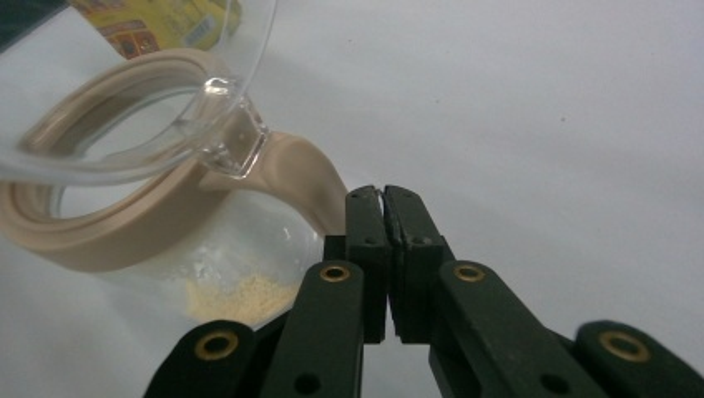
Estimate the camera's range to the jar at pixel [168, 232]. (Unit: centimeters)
9.6
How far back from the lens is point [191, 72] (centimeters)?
12.0
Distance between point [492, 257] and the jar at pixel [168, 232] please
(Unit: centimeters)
12.3
